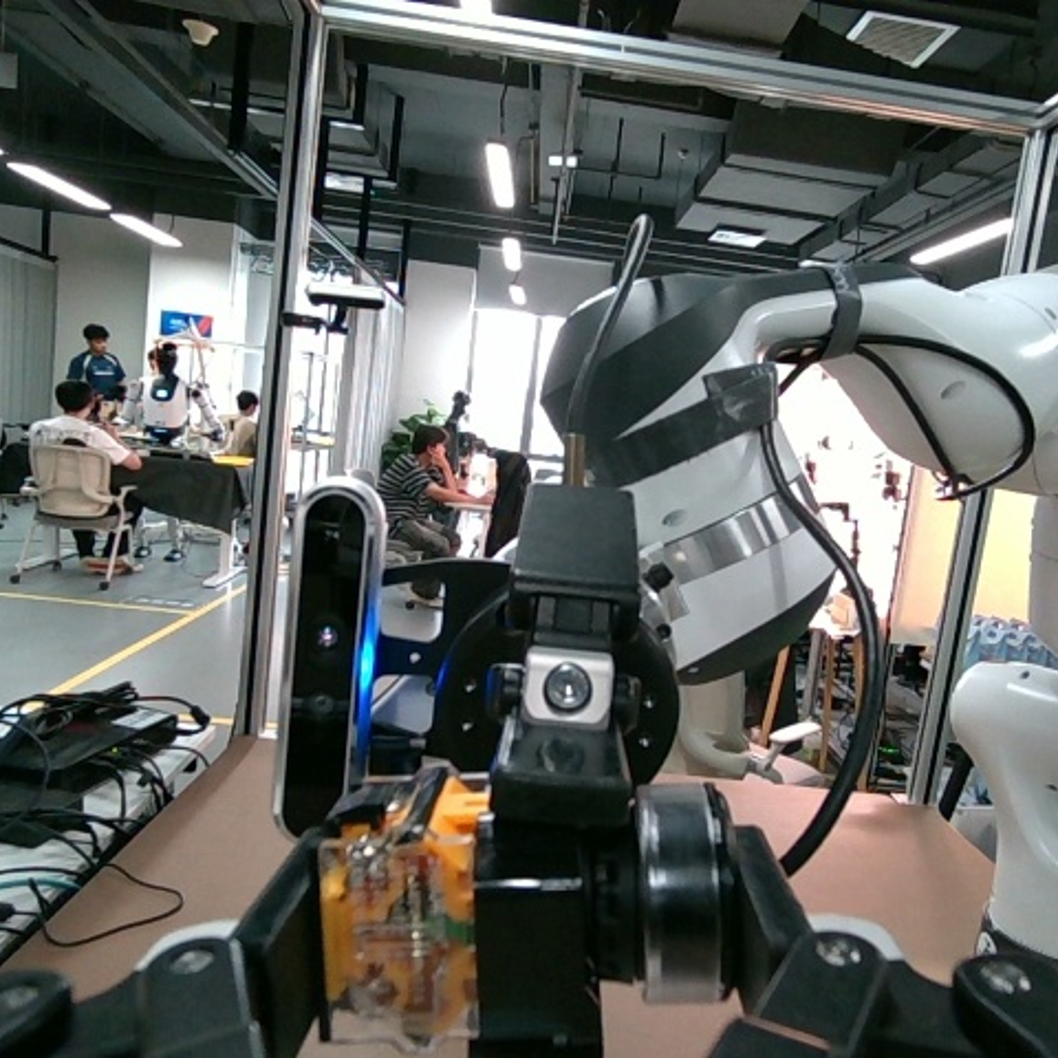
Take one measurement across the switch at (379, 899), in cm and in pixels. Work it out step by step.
Real span ≈ 2.4 cm
Edge pixels: (320, 896), (472, 905)
Span in pixels = √((472 - 320)² + (905 - 896)²) = 152 px
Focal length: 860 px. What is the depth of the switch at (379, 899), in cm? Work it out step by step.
Depth = focal length × real span / span in pixels = 860 × 2.4 / 152 = 13.6 cm
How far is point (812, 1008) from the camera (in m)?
0.099
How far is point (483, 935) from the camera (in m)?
0.132
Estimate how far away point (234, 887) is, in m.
1.000
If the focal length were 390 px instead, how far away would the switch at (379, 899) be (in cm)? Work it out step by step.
Depth = focal length × real span / span in pixels = 390 × 2.4 / 152 = 6.2 cm
